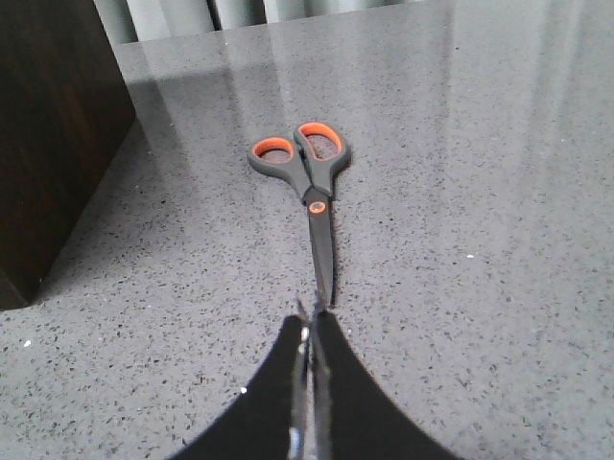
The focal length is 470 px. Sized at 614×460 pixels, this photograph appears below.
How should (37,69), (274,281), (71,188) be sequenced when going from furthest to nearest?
(71,188), (37,69), (274,281)

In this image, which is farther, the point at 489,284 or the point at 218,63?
the point at 218,63

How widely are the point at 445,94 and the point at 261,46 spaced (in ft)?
0.911

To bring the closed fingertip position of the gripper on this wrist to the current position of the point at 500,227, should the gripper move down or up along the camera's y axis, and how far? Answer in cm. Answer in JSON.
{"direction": "up", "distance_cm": 2.7}

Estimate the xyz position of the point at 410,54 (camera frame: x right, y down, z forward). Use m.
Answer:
(0.111, -0.186, 0.528)

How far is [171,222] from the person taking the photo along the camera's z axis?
1.090 ft

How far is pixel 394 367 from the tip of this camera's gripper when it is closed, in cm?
11.7

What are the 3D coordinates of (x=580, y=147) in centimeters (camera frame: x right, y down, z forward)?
(19.6, -5.3, 34.4)

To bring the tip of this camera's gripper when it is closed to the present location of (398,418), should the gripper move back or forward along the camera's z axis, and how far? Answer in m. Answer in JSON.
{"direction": "back", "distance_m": 0.046}

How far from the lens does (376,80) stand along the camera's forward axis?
48.3cm

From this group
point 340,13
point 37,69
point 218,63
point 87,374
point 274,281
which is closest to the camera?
point 87,374

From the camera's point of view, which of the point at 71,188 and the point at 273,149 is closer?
the point at 71,188

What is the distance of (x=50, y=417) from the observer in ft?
0.733

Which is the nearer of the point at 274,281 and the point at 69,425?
the point at 69,425

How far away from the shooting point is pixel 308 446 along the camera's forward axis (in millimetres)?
99

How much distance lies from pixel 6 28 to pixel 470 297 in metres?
0.307

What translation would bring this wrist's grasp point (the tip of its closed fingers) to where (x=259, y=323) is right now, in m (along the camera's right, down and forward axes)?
(-0.028, 0.024, 0.134)

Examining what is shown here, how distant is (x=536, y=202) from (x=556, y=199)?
0.013 meters

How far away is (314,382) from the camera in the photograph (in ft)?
0.299

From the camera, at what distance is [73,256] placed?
0.315 meters

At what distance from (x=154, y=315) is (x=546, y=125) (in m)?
0.322

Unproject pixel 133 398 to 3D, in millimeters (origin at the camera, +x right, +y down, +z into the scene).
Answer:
(-84, 85, 226)

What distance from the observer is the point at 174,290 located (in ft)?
0.915

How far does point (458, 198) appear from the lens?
315 millimetres

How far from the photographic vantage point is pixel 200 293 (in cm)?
27.4

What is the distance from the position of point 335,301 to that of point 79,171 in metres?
0.226

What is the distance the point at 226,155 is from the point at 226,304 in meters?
0.169
